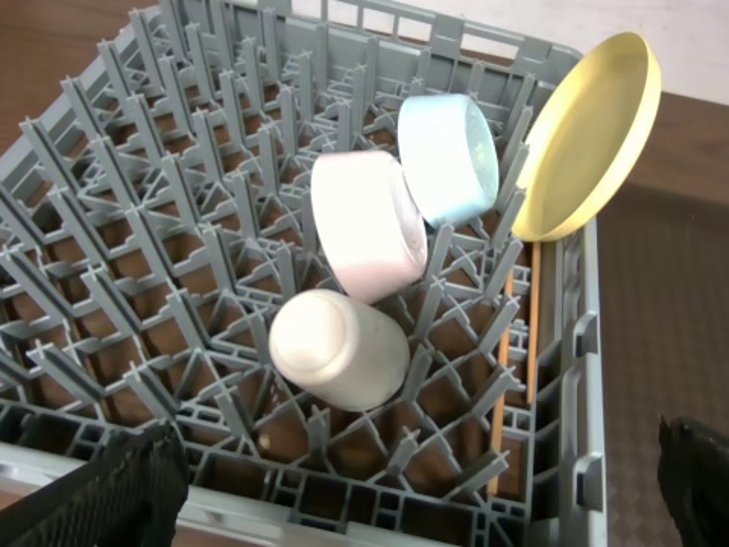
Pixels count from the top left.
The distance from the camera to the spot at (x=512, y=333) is 40.1 cm.
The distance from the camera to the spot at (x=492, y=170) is 41.8 cm.
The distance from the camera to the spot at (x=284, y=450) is 35.6 cm.
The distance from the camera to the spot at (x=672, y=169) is 55.3 cm.
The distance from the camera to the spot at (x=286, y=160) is 48.7 cm.
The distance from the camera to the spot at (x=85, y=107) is 44.0 cm.
